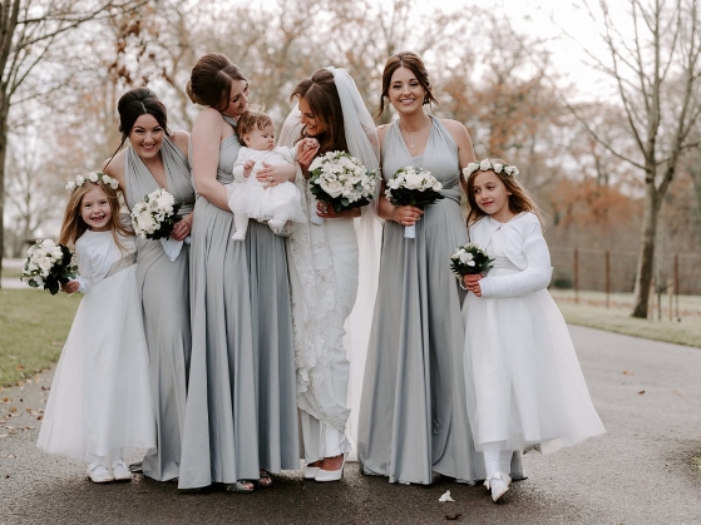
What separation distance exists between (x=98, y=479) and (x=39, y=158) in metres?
62.5

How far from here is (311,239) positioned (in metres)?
5.73

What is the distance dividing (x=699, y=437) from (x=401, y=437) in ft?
10.2

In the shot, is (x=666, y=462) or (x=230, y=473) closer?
(x=230, y=473)

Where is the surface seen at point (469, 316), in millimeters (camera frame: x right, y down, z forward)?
(801, 363, 5681)

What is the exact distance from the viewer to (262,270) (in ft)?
18.6

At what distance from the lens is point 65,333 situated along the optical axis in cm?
1514

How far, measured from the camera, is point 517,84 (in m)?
33.4

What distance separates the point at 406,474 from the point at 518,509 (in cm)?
84

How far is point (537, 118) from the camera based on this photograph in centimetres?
3529

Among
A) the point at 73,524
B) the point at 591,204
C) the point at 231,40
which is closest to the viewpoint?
the point at 73,524

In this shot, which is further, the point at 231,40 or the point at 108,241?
the point at 231,40

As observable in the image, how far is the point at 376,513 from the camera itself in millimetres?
4903

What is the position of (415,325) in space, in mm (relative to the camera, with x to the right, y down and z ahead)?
(447, 430, 5784)

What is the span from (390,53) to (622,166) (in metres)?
27.5

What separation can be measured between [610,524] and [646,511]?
38cm

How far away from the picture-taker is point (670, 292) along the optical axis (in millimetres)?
20598

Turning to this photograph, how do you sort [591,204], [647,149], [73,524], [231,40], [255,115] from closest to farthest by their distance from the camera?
[73,524] < [255,115] < [647,149] < [231,40] < [591,204]

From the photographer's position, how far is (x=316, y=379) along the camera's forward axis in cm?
566

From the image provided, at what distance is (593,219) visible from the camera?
4914 centimetres

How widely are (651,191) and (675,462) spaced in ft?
53.9

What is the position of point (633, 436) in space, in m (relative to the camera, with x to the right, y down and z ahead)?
(2.45, 1.51, 7.35)

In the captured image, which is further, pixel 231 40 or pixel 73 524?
pixel 231 40
